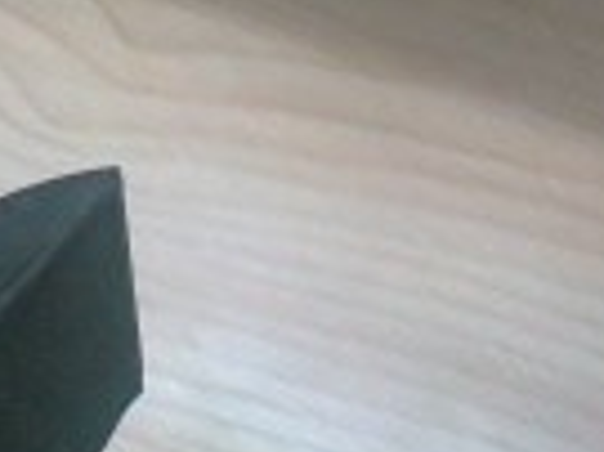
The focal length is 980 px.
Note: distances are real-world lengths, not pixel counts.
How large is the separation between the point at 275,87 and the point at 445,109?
0.04m

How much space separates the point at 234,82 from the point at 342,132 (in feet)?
0.09

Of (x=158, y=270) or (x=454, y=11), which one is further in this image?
(x=454, y=11)

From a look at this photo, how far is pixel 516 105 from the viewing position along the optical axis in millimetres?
197

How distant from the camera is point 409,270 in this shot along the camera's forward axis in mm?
182

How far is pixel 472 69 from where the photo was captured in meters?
0.20

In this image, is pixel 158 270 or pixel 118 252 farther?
pixel 158 270

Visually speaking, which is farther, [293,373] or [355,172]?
[355,172]

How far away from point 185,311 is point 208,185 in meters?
0.03

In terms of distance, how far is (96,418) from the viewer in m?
0.09

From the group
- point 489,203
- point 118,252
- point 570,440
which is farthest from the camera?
point 489,203

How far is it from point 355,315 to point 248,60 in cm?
6.7

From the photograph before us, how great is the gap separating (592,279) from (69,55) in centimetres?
12.5

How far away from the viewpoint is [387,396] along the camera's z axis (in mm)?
170

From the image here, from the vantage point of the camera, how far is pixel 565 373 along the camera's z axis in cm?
16.6

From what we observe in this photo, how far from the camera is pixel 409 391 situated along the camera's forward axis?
169mm

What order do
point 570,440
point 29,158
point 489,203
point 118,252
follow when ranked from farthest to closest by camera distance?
1. point 29,158
2. point 489,203
3. point 570,440
4. point 118,252

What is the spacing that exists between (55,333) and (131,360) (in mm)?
17

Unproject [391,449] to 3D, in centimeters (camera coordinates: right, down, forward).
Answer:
(1.5, 3.7, 16.5)

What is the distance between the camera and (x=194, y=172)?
202 mm

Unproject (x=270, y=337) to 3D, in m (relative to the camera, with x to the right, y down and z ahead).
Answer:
(-0.005, 0.020, 0.179)

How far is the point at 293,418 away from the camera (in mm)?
171

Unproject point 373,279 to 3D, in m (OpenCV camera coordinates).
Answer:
(0.014, 0.010, 0.182)
